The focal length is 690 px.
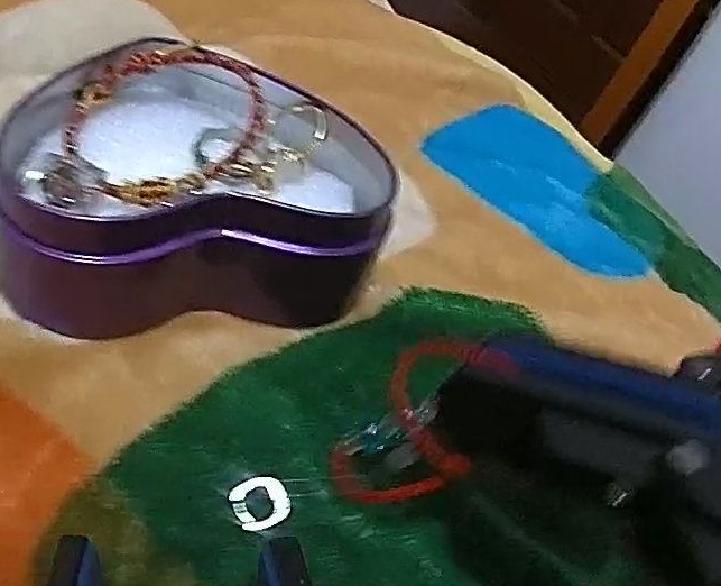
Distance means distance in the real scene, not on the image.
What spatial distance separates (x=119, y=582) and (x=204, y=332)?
0.07 m

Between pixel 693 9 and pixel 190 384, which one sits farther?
pixel 693 9

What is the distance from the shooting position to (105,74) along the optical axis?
0.19 m

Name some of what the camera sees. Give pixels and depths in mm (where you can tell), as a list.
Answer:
- bracelet (393, 439)
- small silver ring (258, 503)
- reddish-gold bangle (174, 136)
- tin (185, 282): 156 mm

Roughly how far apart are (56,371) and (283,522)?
5.9cm

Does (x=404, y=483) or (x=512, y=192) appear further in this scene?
(x=512, y=192)

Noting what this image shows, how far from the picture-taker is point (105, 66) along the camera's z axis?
0.19 m

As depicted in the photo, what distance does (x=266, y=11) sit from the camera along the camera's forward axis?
0.965 ft

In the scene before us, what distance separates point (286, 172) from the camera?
0.18 metres

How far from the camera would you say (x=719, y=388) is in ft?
0.42

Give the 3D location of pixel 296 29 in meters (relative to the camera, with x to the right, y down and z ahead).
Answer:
(-0.023, -0.117, 0.293)

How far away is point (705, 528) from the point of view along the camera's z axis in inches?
3.49

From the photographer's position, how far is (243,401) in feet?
0.50

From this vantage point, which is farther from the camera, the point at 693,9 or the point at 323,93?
the point at 693,9

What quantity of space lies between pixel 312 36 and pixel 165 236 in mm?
182

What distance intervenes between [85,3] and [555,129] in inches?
8.71

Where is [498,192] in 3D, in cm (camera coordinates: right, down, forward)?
(5.3, -3.8, 25.9)

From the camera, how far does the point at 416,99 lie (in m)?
0.28
